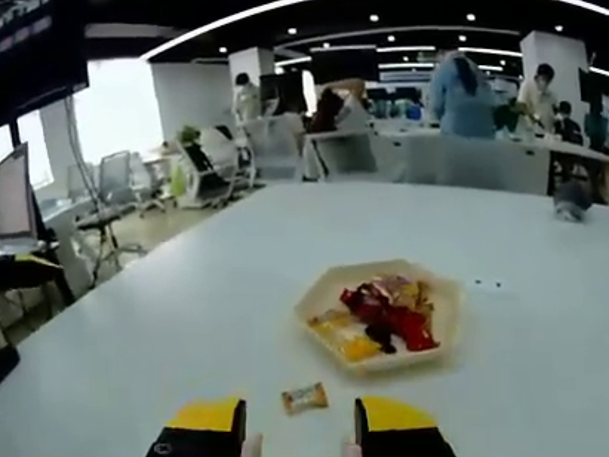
The surface at column 110, row 352 is at a depth of 14 inches.
Depth-wise, the surface at column 147, row 193 exceeds the surface at column 237, row 181 by 59 inches.
In this photo, of the surface at column 172, row 71 and the surface at column 474, row 422, the more distant one is the surface at column 172, row 71.
Looking at the surface at column 445, row 407 and the surface at column 514, row 211, the one further back is the surface at column 514, row 211.
